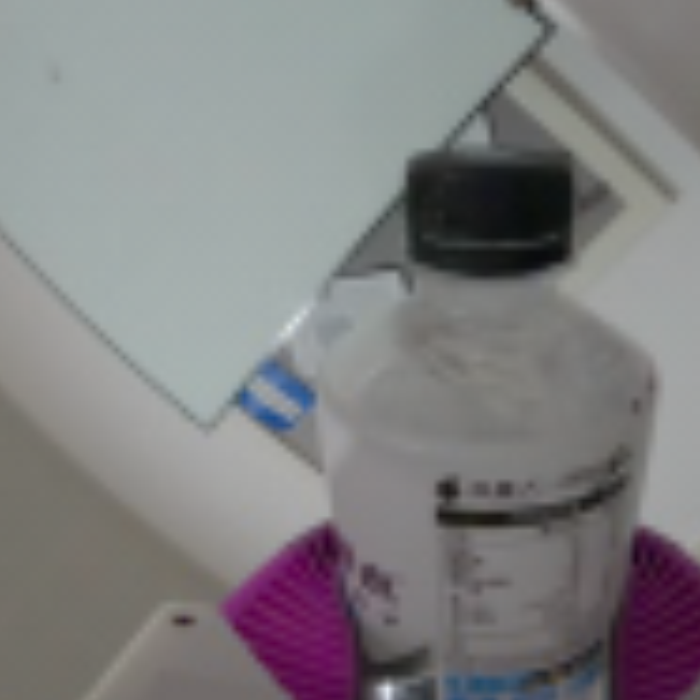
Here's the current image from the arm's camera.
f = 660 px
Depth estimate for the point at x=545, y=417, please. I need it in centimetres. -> 9.0 cm
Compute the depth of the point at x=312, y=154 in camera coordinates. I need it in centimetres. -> 78.5 cm
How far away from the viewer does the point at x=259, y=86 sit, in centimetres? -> 76.1 cm
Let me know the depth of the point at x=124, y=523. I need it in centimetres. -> 194.7 cm
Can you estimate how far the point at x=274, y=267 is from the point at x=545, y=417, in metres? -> 0.834 m
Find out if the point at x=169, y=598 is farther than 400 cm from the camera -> Nope
